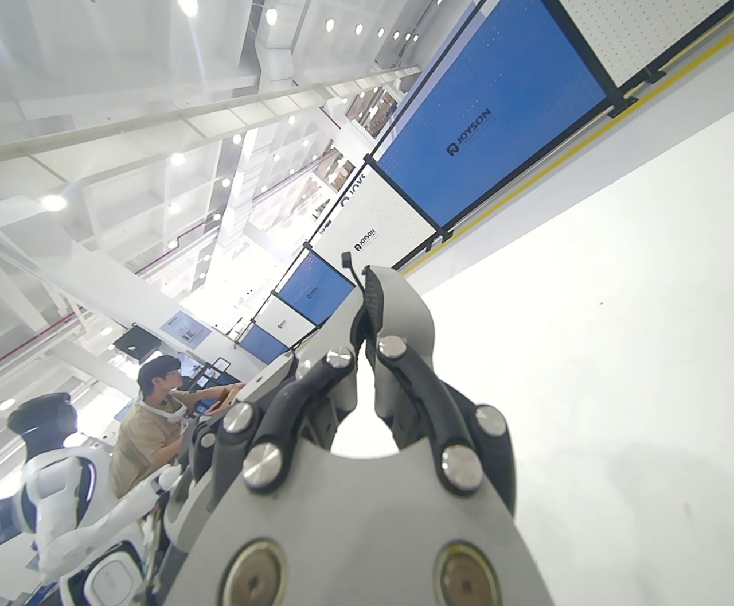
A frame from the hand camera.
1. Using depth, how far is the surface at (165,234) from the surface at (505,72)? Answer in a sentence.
The surface at (505,72) lies at a distance from the surface at (165,234) of about 829 centimeters.
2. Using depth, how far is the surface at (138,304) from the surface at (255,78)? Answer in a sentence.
The surface at (255,78) lies at a distance from the surface at (138,304) of about 659 centimeters.
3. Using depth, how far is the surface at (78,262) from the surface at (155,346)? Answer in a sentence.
The surface at (155,346) lies at a distance from the surface at (78,262) of about 201 centimeters.
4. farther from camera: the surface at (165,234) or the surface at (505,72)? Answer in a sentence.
Out of the surface at (165,234) and the surface at (505,72), the one further from the camera is the surface at (165,234).
